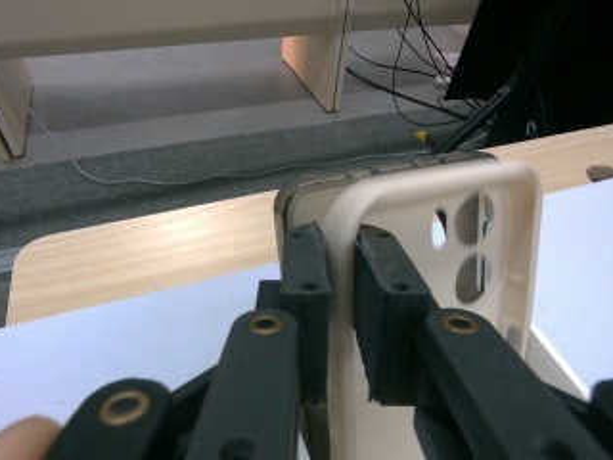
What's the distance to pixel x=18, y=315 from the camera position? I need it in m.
0.272
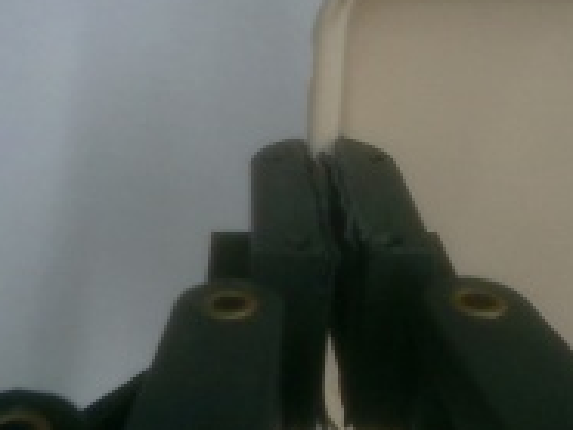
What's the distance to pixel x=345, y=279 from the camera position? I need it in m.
0.085
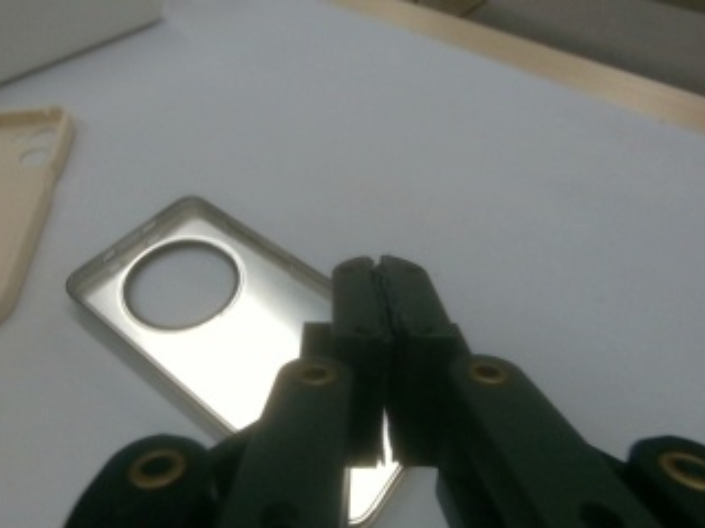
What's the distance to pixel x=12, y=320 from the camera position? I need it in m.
0.206
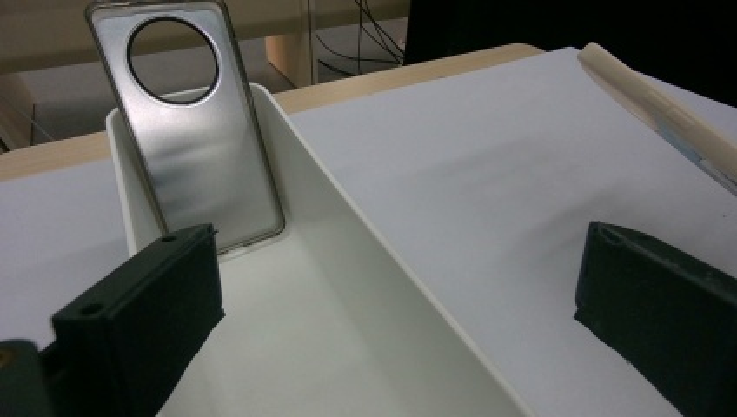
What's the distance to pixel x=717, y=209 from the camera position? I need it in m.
0.332
